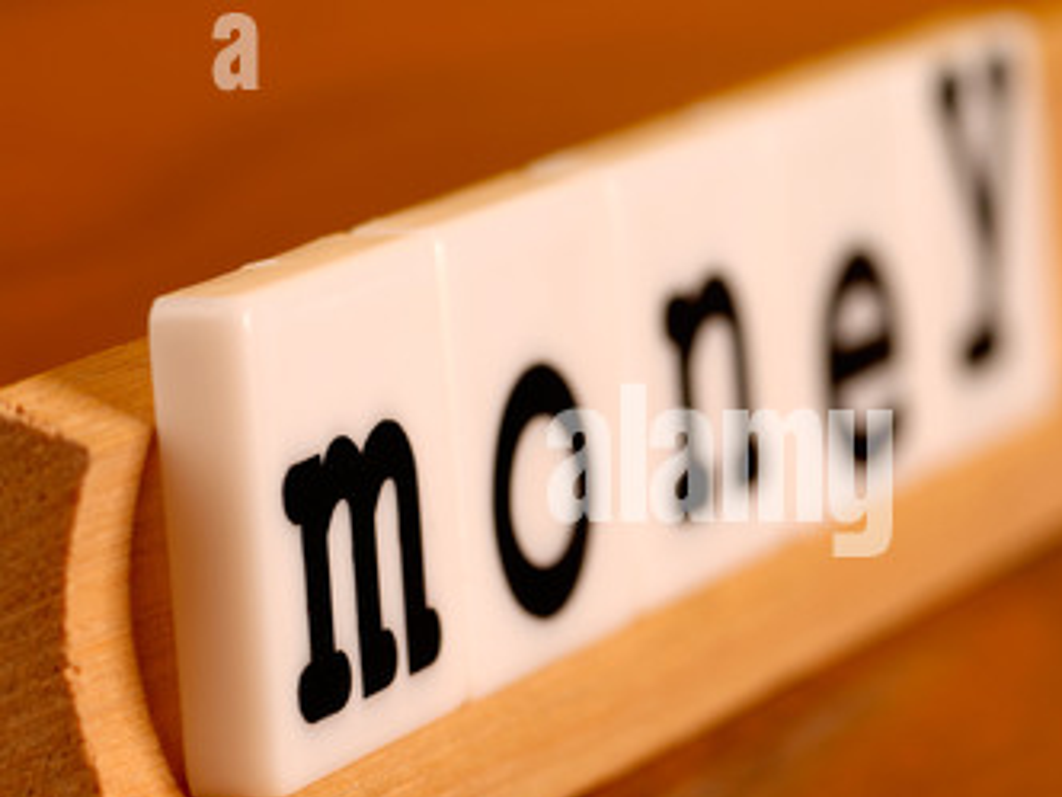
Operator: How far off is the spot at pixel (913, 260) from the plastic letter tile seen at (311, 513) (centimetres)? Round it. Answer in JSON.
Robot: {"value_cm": 4}
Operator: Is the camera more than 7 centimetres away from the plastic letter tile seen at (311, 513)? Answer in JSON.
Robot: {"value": true}
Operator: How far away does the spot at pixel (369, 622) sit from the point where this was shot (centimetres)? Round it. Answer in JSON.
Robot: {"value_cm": 14}
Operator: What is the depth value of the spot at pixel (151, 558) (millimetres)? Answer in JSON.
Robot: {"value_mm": 136}
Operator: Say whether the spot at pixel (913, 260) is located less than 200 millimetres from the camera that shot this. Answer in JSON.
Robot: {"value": true}
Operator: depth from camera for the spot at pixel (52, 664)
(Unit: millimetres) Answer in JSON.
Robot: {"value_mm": 134}
